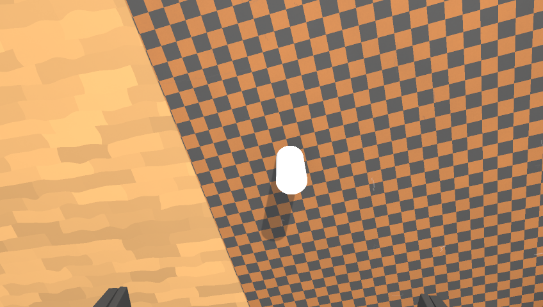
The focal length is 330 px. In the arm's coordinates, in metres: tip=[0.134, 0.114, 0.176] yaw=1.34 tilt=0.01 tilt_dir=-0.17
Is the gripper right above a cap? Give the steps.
Cap: pixel (291, 170)
Spot straight below the gripper: (275, 164)
Error right in the picture ≈ 0.008 m
Error up in the picture ≈ 0.010 m
Picture right, in the arm's axes = (cos(yaw), sin(yaw)) = (cos(1.34), sin(1.34)) = (0.229, 0.973)
Picture up, in the arm's axes = (-sin(yaw), cos(yaw)) = (-0.973, 0.229)
Move = error right × picture right + error up × picture up = 0.008 × (0.229, 0.973) + 0.010 × (-0.973, 0.229) = (-0.008, 0.010) m
Target = tip + move = (0.134, 0.114) + (-0.008, 0.010) = (0.126, 0.124) m
Length of the move = √((-0.008)² + 0.010²) = 0.013 m
Lined up (within 0.02 m)? 0.013 < 0.02, so yes
